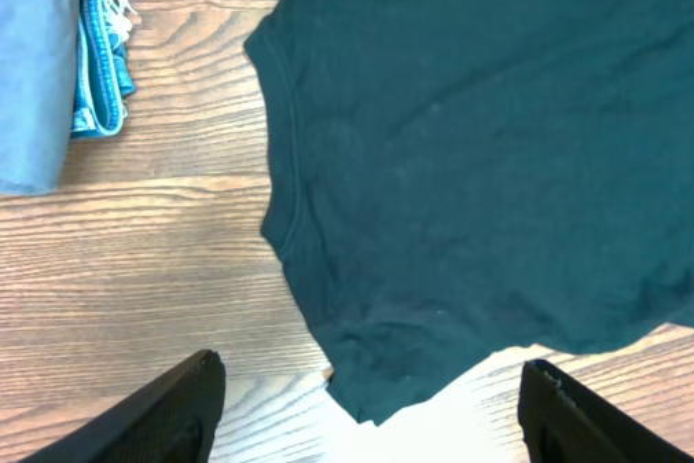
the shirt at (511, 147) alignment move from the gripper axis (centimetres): right 11.3, then down 3.9
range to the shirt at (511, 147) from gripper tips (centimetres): 30.9
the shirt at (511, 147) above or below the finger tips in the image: above
